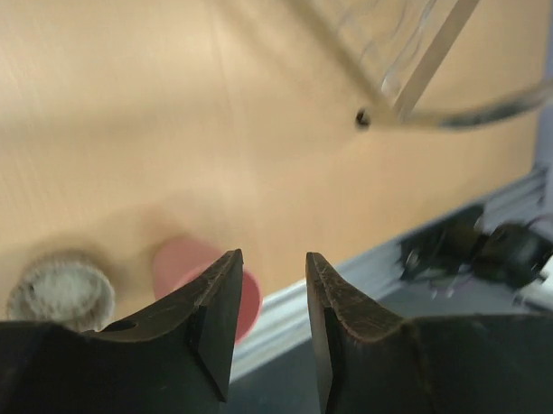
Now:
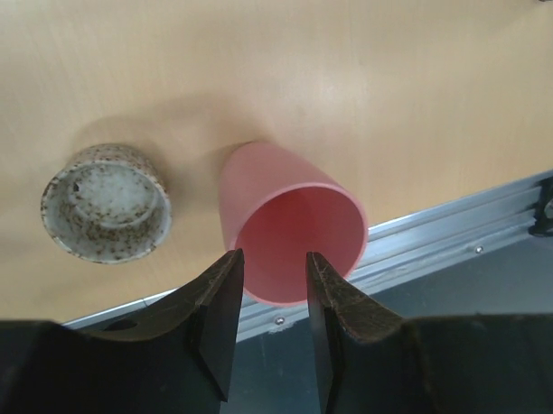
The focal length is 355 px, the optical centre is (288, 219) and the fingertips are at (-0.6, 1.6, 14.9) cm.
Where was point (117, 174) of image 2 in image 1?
[68, 274]
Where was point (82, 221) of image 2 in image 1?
[35, 317]
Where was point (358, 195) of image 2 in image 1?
[259, 269]
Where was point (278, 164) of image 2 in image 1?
[195, 253]
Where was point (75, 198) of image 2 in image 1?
[30, 298]
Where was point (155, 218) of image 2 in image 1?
[100, 306]
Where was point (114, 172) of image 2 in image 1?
[65, 272]
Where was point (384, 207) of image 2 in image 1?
[283, 276]
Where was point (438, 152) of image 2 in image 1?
[317, 231]
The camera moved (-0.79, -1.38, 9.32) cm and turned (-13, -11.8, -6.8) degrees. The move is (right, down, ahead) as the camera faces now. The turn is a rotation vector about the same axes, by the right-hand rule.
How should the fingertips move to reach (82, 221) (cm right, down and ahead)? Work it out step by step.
Same point in image 1: (35, 317)
Lens distortion: small
Without the rotation = (35, 317) rotated by (13, 11.8, 6.8) degrees = (133, 206)
Disparity in x = 133 - 82 = 51 px
Pixels from centre = 133 - 288 = -155 px
Depth = (focal length * move right - pixels from centre * move ahead) / disparity = (355 * (-0.79) - (-155) * 9.32) / 51 = (-280.45 - (-1444.6)) / 51 = 1164.15 / 51 = 22.8 cm
Right of the camera = (x - centre x) * depth / focal length = (82 - 288) * 22.8 / 355 = -13.2 cm
Down from the camera = (y - centre y) * depth / focal length = (221 - 219) * 22.8 / 355 = 0.1 cm
Offset = (right, down, depth) - fingertips = (-13.2, 0.1, 22.8) - (-0.6, 1.6, 14.9) = (-12.6, -1.5, 7.9) cm
Would the fingertips close on that exact spot? no
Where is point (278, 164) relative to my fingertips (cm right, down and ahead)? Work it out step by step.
Same point in image 1: (195, 253)
Lens distortion: small
Without the rotation = (195, 253) rotated by (13, 11.8, 6.8) degrees = (271, 165)
Disparity in x = 271 - 278 = -7 px, too small to triangulate
Estimated depth ~ 19.1 cm
Right of the camera = (x - centre x) * depth / focal length = (278 - 288) * 19.1 / 355 = -0.5 cm
Down from the camera = (y - centre y) * depth / focal length = (164 - 219) * 19.1 / 355 = -3.0 cm
Offset = (right, down, depth) - fingertips = (-0.5, -3.0, 19.1) - (-0.6, 1.6, 14.9) = (0.1, -4.6, 4.2) cm
Would the fingertips close on that exact spot? no
